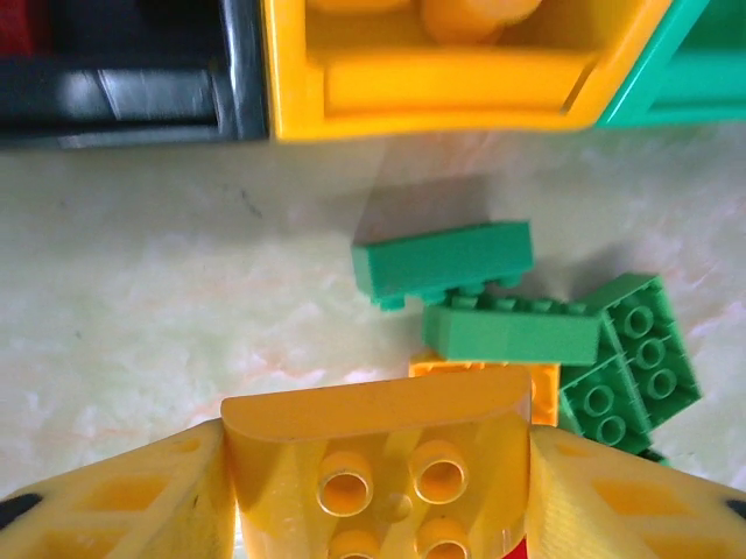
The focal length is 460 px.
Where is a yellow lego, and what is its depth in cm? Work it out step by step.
Pixel: (408, 468)
Edge pixels: (233, 473), (527, 462)
Apparent size = sqrt((527 - 233)**2 + (473 - 462)**2) = 294 px
Actual size ~ 5.4 cm
Distance = focal length * actual size / apparent size = 460 * 5.4 / 294 = 8.4 cm
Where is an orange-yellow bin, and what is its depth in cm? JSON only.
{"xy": [353, 72], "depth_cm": 13.7}
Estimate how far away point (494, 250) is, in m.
0.169
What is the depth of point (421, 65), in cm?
14.2
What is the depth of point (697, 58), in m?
0.162
